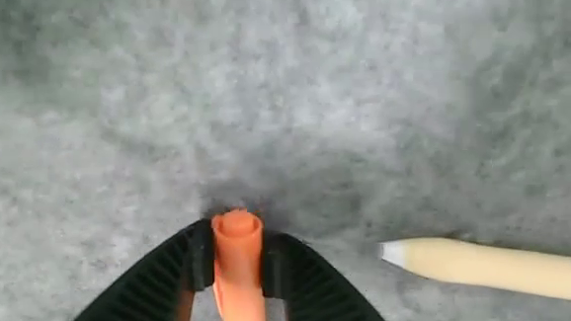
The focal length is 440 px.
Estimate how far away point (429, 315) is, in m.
0.133
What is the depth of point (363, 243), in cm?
12.2
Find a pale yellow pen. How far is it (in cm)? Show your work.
Location: (478, 263)
Edge pixels: (473, 285), (479, 244)
Size in pixels = √((479 − 473)² + (285 − 244)²) = 41 px
Real size ≈ 1.1 cm
Depth = focal length × real size / size in pixels = 440 × 1.1 / 41 = 11.8 cm
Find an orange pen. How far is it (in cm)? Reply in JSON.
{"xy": [237, 273], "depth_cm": 11.2}
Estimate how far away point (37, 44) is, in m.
0.100
